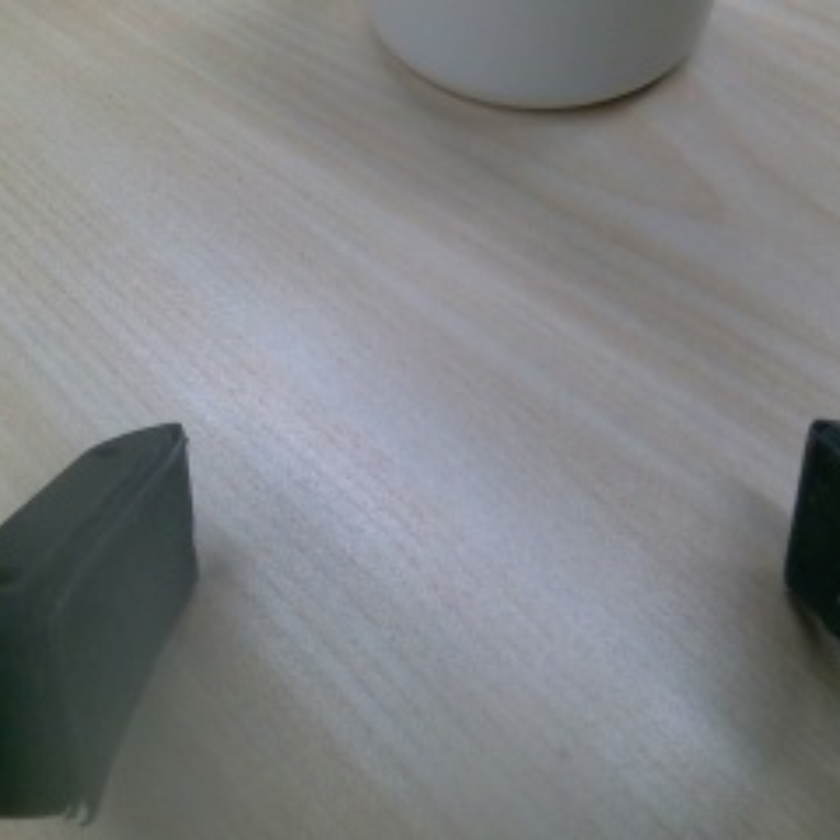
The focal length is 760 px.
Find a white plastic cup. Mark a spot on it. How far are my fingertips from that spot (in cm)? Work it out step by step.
Where the fingertips would meet: at (481, 477), depth ≈ 11.2 cm
White plastic cup: at (523, 54), depth ≈ 13.2 cm
Ahead = object depth − fingertip depth = 13.2 − 11.2 = 2.0 cm
Right of the fingertips ≈ 0.9 cm
Down from the fingertips ≈ -7.2 cm
Straight-line distance = √(ahead² + right² + down²) = √(2.0² + 0.9² + (-7.2)²) = 7.5 cm
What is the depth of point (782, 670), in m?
0.097
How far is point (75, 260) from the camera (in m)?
0.132
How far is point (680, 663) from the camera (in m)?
0.098
